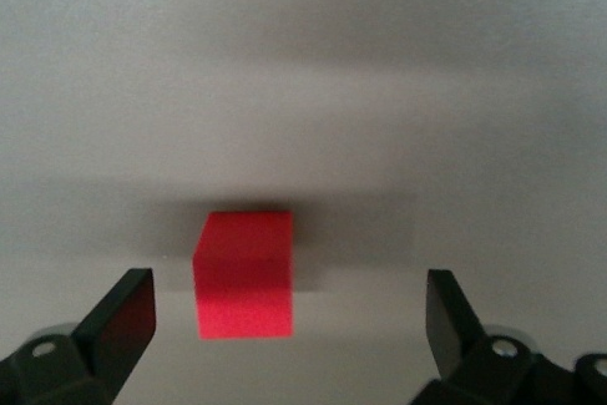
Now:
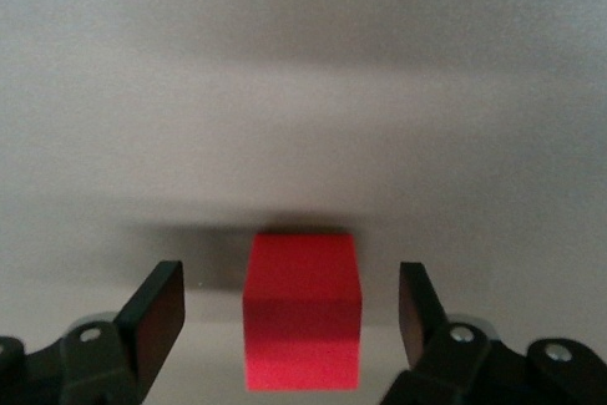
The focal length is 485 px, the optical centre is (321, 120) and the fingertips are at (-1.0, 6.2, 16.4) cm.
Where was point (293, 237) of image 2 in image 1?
[244, 216]
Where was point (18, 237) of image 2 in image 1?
[5, 218]
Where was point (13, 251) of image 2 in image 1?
[0, 230]
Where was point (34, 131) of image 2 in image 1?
[22, 128]
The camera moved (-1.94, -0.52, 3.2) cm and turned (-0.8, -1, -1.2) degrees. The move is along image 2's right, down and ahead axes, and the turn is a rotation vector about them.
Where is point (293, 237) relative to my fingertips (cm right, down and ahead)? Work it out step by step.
In image 1: (244, 216)
Lens distortion: small
Without the rotation = (244, 216) rotated by (0.8, 1, 1.2) degrees = (251, 207)
Disparity in x = 251 - 293 = -42 px
Pixels from centre = 251 - 321 = -70 px
Depth = (focal length * move right - pixels from centre * move ahead) / disparity = (485 * (-1.94) - (-70) * 3.2) / (-42) = (-940.9 - (-224)) / (-42) = -716.9 / (-42) = 17.1 cm
Right of the camera = (x - centre x) * depth / focal length = (293 - 321) * 17.1 / 485 = -1.0 cm
Down from the camera = (y - centre y) * depth / focal length = (237 - 120) * 17.1 / 485 = 4.1 cm
Offset = (right, down, depth) - fingertips = (-1.0, 4.1, 17.1) - (-1.0, 6.2, 16.4) = (0.0, -2.1, 0.7) cm
Between the fingers? no
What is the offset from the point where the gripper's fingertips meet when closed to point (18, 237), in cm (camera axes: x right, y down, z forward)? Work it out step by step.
In image 1: (5, 218)
Lens distortion: small
Without the rotation = (5, 218) rotated by (0.8, 1, 1.2) degrees = (16, 203)
Disparity in y = 203 - 237 = -34 px
Pixels from centre = 203 - 120 = 83 px
Depth = (focal length * move down - pixels from centre * move ahead) / disparity = (485 * (-0.52) - 83 * 3.2) / (-34) = (-252.2 - 265.6) / (-34) = -517.8 / (-34) = 15.2 cm
Right of the camera = (x - centre x) * depth / focal length = (18 - 321) * 15.2 / 485 = -9.5 cm
Down from the camera = (y - centre y) * depth / focal length = (237 - 120) * 15.2 / 485 = 3.7 cm
Offset = (right, down, depth) - fingertips = (-9.5, 3.7, 15.2) - (-1.0, 6.2, 16.4) = (-8.5, -2.5, -1.2) cm
Between the fingers? no
